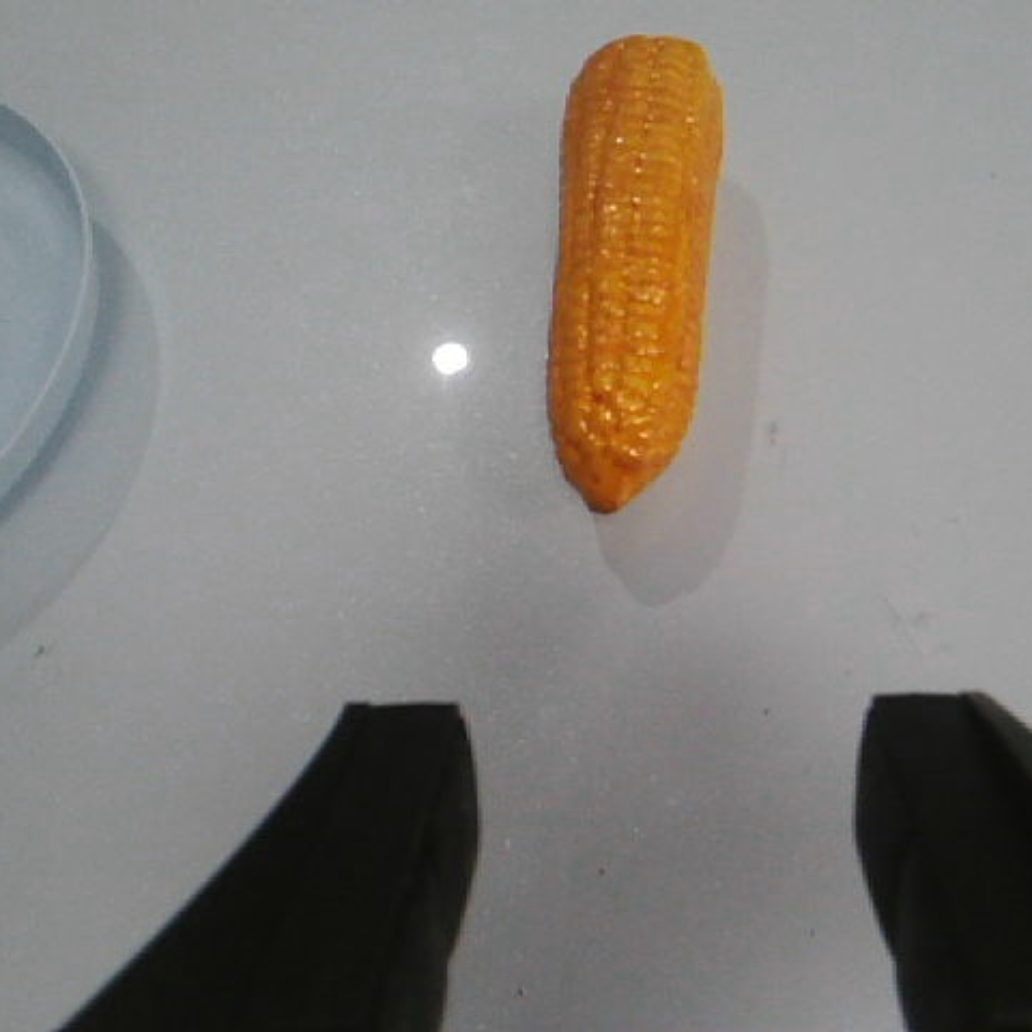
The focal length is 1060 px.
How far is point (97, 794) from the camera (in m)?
0.264
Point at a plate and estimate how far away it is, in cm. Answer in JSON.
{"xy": [29, 278], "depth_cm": 32.7}
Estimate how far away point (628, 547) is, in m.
0.279
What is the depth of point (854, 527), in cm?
27.7
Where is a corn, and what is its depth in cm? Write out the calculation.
Pixel: (643, 106)
Opposite edges: (558, 269), (704, 278)
Span in the image = sqrt((704 - 558)**2 + (278 - 269)**2) = 146 px
True span ~ 3.7 cm
Distance = focal length * true span / span in the image = 1060 * 3.7 / 146 = 26.9 cm
